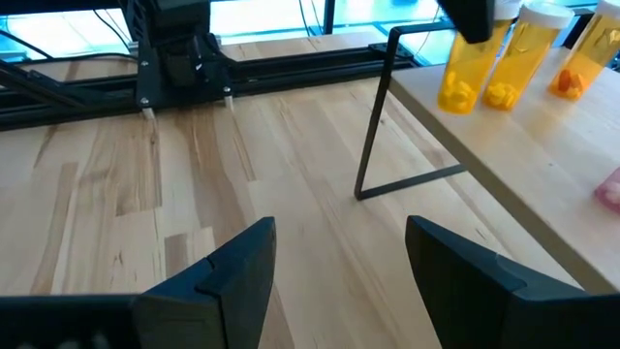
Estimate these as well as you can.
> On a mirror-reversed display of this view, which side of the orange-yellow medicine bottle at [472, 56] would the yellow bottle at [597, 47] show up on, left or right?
Left.
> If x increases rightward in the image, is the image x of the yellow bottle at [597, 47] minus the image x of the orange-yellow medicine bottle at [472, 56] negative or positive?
Positive.
